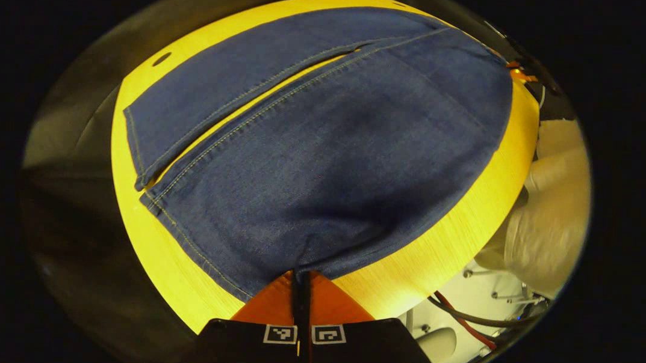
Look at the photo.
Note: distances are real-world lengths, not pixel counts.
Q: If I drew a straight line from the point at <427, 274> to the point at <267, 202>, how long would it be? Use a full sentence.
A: Between the point at <427, 274> and the point at <267, 202>, the distance is 134 millimetres.
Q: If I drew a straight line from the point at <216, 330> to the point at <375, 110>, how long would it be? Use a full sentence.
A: Between the point at <216, 330> and the point at <375, 110>, the distance is 180 millimetres.
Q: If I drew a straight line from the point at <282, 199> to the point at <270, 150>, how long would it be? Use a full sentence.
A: Between the point at <282, 199> and the point at <270, 150>, the distance is 40 millimetres.
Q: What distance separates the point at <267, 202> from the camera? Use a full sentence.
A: Measured from the camera, the point at <267, 202> is 123 millimetres away.
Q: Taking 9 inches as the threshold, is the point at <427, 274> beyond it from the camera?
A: No
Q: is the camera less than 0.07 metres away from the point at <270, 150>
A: No
